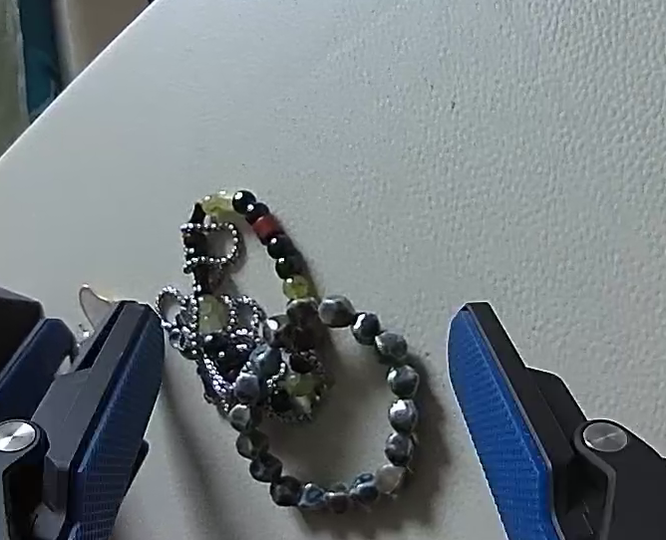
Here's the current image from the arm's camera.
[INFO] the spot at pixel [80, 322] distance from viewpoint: 9.8 in
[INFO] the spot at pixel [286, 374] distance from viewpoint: 7.2 in
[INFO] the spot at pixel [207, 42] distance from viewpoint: 8.7 in
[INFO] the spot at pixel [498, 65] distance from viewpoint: 6.2 in
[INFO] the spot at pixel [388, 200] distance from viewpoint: 6.9 in
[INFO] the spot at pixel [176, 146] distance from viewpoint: 8.9 in
